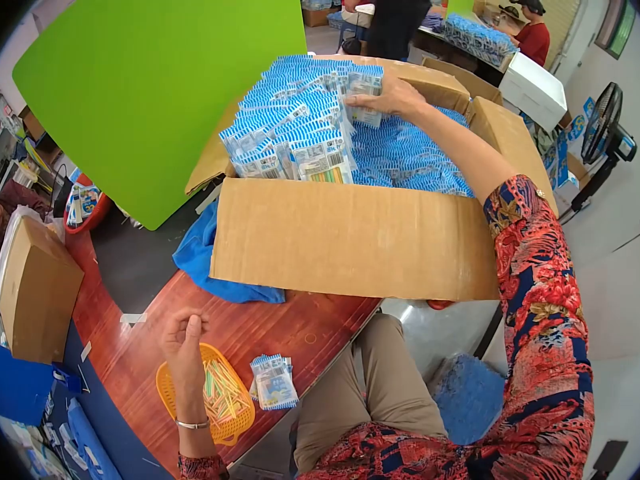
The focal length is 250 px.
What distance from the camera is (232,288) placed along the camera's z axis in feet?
1.62

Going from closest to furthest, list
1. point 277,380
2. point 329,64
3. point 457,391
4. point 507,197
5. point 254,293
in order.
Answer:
point 507,197 → point 329,64 → point 277,380 → point 254,293 → point 457,391

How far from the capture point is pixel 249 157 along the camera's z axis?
0.970ft

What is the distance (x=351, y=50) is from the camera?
1501mm

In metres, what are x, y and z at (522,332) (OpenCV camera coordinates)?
(0.169, 0.078, 0.145)

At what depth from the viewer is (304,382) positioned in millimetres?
438

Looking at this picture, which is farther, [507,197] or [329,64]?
[329,64]

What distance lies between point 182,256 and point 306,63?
489 millimetres

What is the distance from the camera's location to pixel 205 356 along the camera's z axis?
0.45 m

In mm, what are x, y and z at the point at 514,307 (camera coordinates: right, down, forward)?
(177, 62, 168)

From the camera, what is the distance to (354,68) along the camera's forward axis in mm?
348

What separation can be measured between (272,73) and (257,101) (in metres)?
0.08

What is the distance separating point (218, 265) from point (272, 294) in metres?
0.23

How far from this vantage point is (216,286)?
49.5cm

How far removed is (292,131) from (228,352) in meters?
0.44

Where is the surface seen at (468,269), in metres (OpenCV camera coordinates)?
(0.166, 0.034, 0.242)

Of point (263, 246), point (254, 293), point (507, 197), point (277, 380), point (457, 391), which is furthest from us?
point (457, 391)

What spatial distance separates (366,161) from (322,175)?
104 mm

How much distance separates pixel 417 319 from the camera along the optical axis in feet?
3.44

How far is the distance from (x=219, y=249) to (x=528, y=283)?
1.082 feet

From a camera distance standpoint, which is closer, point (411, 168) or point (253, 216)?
point (253, 216)

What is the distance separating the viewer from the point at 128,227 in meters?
0.58
